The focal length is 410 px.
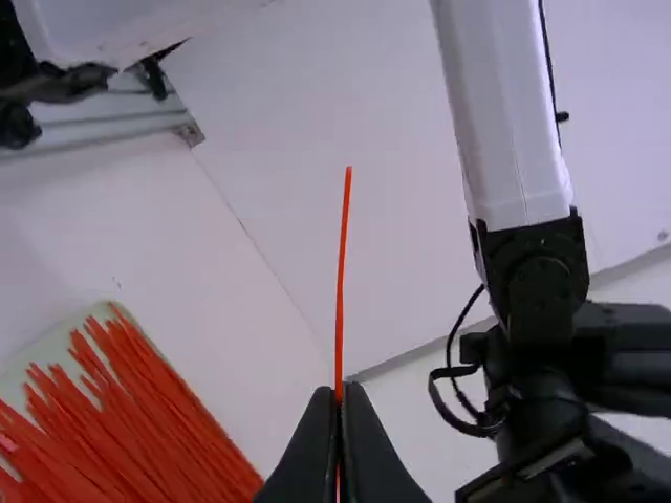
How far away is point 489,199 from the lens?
24.0cm

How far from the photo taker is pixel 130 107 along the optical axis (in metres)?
0.608

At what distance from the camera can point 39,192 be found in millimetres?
449

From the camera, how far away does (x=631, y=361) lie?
0.251 metres

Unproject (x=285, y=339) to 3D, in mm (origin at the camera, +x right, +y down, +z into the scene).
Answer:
(-99, 160, 797)

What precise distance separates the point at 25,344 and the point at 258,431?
0.340 metres

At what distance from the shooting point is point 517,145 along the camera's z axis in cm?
23.0

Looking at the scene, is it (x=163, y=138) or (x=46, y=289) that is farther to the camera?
(x=163, y=138)

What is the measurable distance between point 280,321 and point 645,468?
2.218 ft

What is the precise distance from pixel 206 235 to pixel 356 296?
13.62 inches

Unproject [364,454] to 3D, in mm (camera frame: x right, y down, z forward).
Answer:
(4, 30, 63)

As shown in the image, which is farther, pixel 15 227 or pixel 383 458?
pixel 15 227

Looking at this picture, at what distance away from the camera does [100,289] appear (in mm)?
463

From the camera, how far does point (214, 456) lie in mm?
490

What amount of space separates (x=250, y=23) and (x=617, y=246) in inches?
31.68

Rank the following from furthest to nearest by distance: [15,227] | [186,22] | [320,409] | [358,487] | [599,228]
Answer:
[599,228]
[15,227]
[186,22]
[320,409]
[358,487]

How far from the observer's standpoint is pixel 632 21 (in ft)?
2.167
